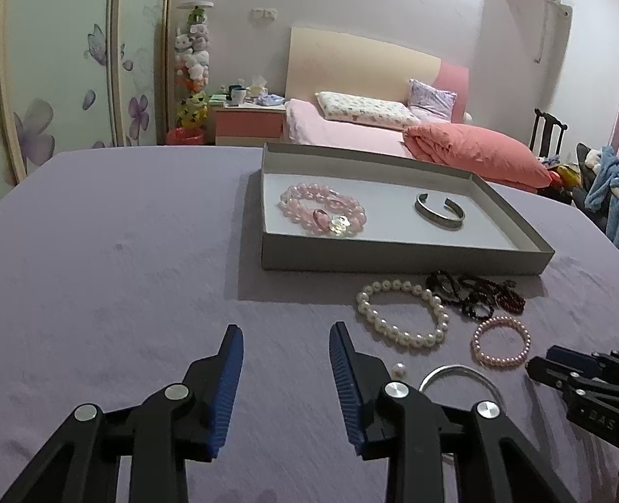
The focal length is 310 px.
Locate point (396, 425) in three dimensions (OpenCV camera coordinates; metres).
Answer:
(0.022, 0.041, 0.064)

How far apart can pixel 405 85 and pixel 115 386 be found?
2452mm

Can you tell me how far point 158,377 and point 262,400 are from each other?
61mm

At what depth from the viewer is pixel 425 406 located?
0.219ft

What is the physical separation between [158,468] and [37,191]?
42.5cm

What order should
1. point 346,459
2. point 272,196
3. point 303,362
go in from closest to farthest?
point 346,459 < point 303,362 < point 272,196

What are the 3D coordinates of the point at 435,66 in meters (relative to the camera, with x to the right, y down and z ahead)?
(1.003, -1.423, 1.949)

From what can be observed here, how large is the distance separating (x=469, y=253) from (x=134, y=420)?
26.8 centimetres

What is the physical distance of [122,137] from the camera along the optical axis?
1.27 meters

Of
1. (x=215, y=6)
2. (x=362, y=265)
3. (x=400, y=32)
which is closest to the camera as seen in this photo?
(x=362, y=265)

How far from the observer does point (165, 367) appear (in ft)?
0.52

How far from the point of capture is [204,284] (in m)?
0.22

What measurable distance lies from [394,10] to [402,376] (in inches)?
97.30

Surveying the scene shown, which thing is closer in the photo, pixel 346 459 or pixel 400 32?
pixel 346 459

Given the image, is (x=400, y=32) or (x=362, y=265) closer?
(x=362, y=265)

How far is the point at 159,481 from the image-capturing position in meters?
0.04

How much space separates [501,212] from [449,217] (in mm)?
93

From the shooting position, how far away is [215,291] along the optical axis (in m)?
0.21

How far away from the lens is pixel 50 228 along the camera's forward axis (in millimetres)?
237

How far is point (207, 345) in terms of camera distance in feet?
0.58

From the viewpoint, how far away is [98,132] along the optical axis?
1.07m

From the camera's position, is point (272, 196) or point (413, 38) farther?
point (413, 38)

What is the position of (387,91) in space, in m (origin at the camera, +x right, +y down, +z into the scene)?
(0.593, -1.180, 2.045)
